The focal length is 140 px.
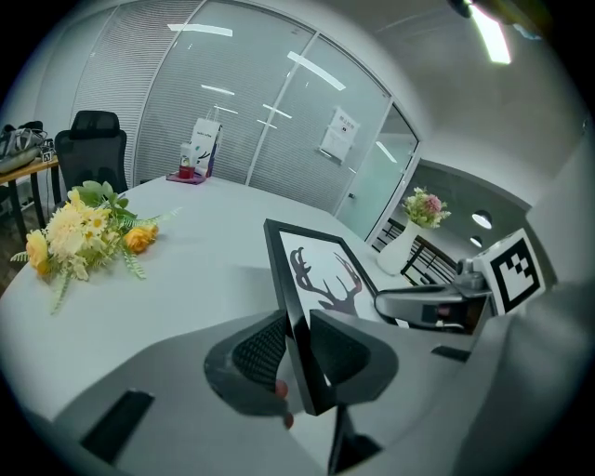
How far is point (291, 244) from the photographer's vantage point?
0.177 m

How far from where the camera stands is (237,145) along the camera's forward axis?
3.324ft

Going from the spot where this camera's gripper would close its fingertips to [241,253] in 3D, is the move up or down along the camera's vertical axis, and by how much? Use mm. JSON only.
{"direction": "up", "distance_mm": 26}

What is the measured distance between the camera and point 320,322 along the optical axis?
0.292ft

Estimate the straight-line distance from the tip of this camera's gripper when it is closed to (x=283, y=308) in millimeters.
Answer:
22

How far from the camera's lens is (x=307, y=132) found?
1119mm

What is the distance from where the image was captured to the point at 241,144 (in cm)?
101.7

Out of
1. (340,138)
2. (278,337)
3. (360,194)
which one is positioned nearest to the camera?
(278,337)

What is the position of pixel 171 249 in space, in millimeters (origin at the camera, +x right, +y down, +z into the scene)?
(-207, 17, 185)

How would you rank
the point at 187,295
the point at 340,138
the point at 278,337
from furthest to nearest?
the point at 340,138
the point at 187,295
the point at 278,337

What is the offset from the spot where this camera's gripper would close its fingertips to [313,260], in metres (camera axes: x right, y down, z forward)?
(0.013, -0.026, 0.066)

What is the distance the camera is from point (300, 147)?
1.182m

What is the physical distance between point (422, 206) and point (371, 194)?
167.2 cm

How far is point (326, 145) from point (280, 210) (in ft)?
3.609

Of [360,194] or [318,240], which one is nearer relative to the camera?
[318,240]

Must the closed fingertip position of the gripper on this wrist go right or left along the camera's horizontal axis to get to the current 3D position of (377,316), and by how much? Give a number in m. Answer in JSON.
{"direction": "right", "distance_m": 0.091}

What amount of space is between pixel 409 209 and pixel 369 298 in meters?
0.414

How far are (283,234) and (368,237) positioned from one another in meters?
2.259

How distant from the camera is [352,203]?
2.054m

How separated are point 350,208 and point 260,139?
160.1 cm

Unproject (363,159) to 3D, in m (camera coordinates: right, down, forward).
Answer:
(0.772, -0.937, 1.425)

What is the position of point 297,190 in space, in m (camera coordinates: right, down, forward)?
(-0.001, -0.509, 1.403)

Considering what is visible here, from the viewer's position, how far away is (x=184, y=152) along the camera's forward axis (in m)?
0.403

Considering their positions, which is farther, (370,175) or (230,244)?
(370,175)

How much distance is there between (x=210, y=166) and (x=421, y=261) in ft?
8.940

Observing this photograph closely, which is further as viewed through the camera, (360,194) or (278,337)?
(360,194)

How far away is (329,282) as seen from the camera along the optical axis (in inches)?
6.29
